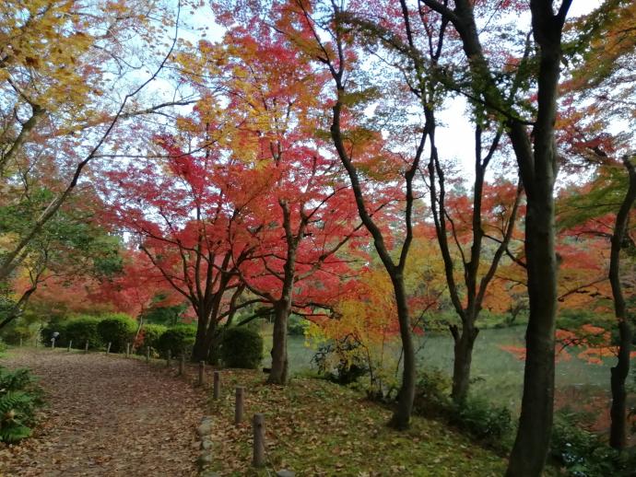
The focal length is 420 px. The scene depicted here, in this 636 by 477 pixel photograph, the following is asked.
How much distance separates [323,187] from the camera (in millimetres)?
10062

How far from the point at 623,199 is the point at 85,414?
11.2 m

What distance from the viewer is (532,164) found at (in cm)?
438

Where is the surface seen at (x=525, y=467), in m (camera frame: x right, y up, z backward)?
(2.04, -2.25, -4.13)

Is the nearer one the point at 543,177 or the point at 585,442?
the point at 543,177

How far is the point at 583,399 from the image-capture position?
1411 centimetres

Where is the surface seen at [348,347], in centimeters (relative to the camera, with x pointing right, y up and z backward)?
(74, -263, -1012)

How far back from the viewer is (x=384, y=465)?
5168mm

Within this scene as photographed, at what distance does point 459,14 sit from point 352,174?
272 cm

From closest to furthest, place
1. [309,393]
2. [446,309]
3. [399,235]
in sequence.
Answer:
[309,393]
[399,235]
[446,309]

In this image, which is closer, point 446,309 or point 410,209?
point 410,209

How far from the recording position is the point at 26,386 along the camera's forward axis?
8406mm

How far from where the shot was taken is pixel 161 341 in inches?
701

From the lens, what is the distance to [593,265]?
10992 mm

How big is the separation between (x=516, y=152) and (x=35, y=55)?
5.39 metres

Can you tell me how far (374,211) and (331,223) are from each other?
3.79 ft

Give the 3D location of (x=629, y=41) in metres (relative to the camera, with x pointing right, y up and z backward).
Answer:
(4.83, 3.06, -6.52)

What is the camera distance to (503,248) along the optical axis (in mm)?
8648

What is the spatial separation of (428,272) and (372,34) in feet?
27.3

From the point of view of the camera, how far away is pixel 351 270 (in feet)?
38.9

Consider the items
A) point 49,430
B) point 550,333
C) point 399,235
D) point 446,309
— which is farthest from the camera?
point 446,309

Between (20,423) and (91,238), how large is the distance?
4729mm

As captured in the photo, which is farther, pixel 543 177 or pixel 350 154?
pixel 350 154
